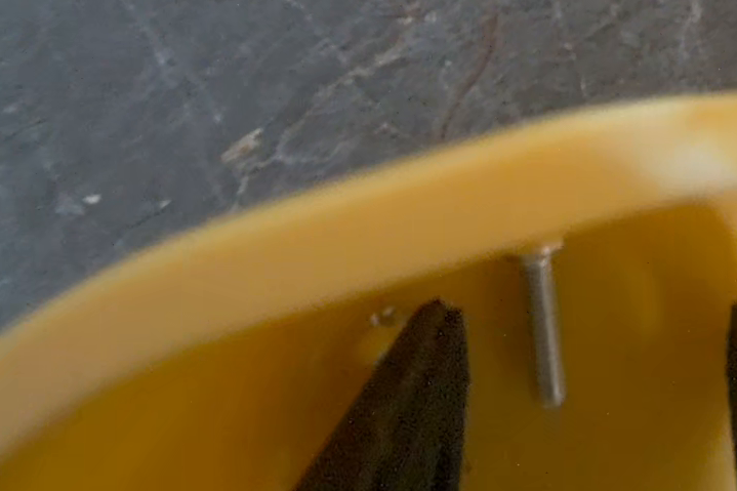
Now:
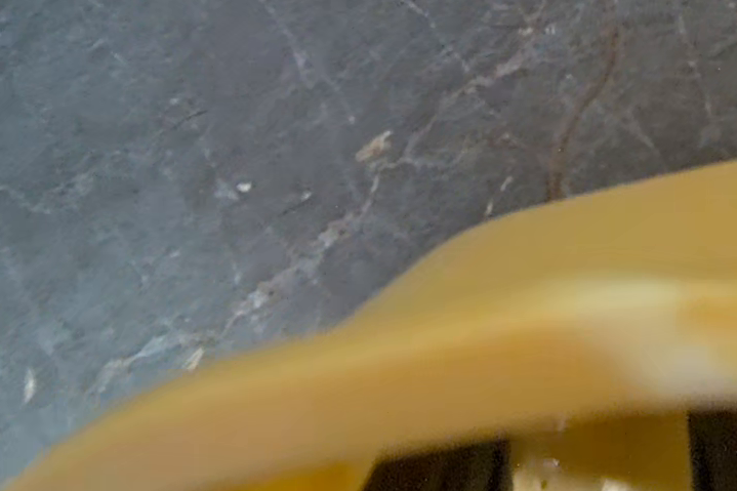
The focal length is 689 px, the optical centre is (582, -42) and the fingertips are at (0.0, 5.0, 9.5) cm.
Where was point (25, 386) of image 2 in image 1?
out of view
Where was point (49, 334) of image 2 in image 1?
out of view
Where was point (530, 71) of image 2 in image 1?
[410, 60]
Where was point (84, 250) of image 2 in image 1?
out of view
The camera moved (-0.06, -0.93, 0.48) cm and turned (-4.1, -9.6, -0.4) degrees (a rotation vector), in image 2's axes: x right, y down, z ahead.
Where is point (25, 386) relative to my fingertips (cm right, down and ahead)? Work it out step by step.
Same point in image 1: out of view, so can't triangulate
Depth by eye ≈ 12.1 cm
Right of the camera ≈ -9.8 cm
Down from the camera ≈ 7.1 cm
Offset = (right, down, depth) - fingertips = (-9.8, 7.1, 12.1) - (0.0, 5.0, 9.5) = (-9.8, 2.1, 2.6) cm
Would closing now pinch that exact spot? no
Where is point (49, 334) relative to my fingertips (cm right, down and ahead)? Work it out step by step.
Same point in image 1: out of view, so can't triangulate
Depth by eye ≈ 12.0 cm
Right of the camera ≈ -9.3 cm
Down from the camera ≈ 6.2 cm
Offset = (right, down, depth) - fingertips = (-9.3, 6.2, 12.0) - (0.0, 5.0, 9.5) = (-9.3, 1.2, 2.5) cm
Would closing now pinch that exact spot? no
